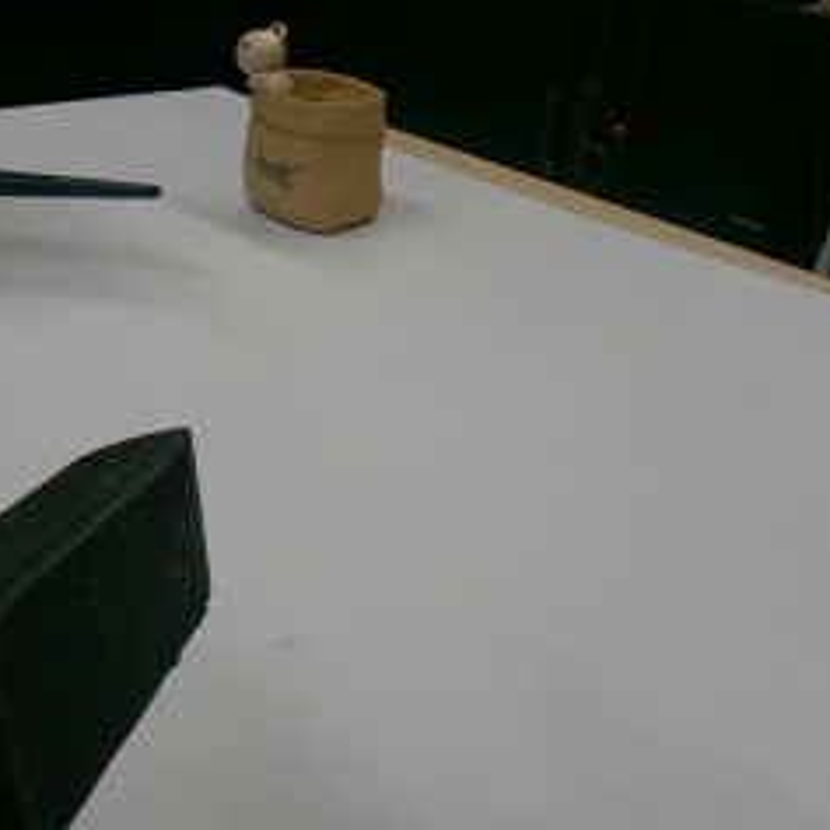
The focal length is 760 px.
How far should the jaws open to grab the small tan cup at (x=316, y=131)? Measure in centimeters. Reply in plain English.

In reality, the small tan cup at (x=316, y=131) is 7.8 cm wide.

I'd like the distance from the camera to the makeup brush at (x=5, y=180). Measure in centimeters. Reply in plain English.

The makeup brush at (x=5, y=180) sits 34.9 cm from the camera.

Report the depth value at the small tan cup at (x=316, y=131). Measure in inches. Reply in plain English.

The camera sees the small tan cup at (x=316, y=131) at a depth of 16.4 in.

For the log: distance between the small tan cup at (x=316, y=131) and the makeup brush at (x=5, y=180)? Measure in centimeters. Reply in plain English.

The direct distance between the small tan cup at (x=316, y=131) and the makeup brush at (x=5, y=180) works out to 15.2 cm.

